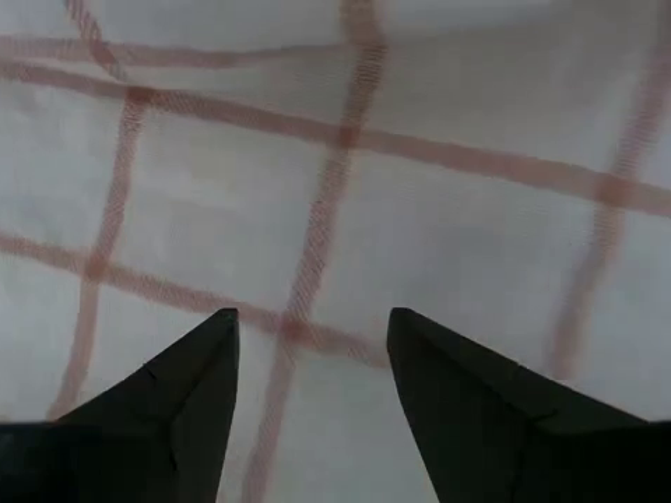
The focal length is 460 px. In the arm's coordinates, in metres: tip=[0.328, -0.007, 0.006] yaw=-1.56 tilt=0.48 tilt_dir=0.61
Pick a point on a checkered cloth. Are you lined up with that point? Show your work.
Checkered cloth: at (130, 165)
Where the gripper would land: (334, 323)
Error right in the image ~ -0.063 m
Error up in the image ~ 0.047 m
Image right, in the arm's axes = (cos(yaw), sin(yaw)) = (cos(-1.56), sin(-1.56)) = (0.011, -1.000)
Image up, in the arm's axes = (-sin(yaw), cos(yaw)) = (1.000, 0.011)
Move = error right * image right + error up * image up = -0.063 * (0.011, -1.000) + 0.047 * (1.000, 0.011) = (0.046, 0.064) m
Goal = tip + move = (0.328, -0.007) + (0.046, 0.064) = (0.374, 0.057) m
Length of the move = sqrt(0.046**2 + 0.064**2) = 0.079 m
Lined up (within 0.02 m)? 0.079 >= 0.02, so no
